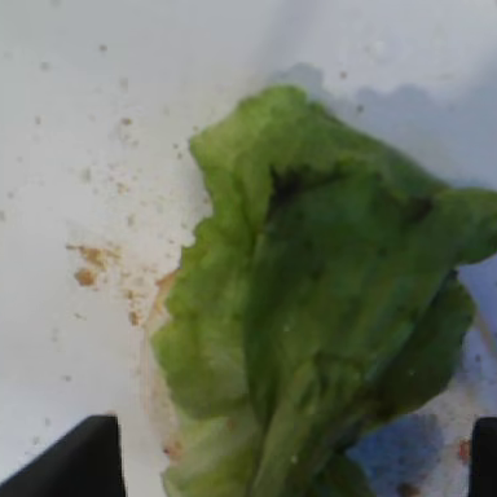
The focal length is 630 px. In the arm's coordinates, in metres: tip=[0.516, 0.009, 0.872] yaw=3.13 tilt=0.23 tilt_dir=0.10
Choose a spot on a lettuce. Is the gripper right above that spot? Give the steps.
Lettuce: pixel (320, 375)
Spot straight below the gripper: (296, 465)
Offset right in the picture ≈ 0.005 m
Offset up in the picture ≈ 0.022 m
Picture right, in the arm's axes = (cos(yaw), sin(yaw)) = (cos(3.13), sin(3.13)) = (-1.000, 0.012)
Picture up, in the arm's axes = (-sin(yaw), cos(yaw)) = (-0.012, -1.000)
Move = offset right · picture right + offset up · picture up = 0.005 · (-1.000, 0.012) + 0.022 · (-0.012, -1.000) = (-0.005, -0.022) m
Goal = tip + move = (0.516, 0.009) + (-0.005, -0.022) = (0.511, -0.013) m
Distance to move = √((-0.005)² + (-0.022)²) = 0.023 m
Lined up (within 0.02 m)? 0.023 ≥ 0.02, so no
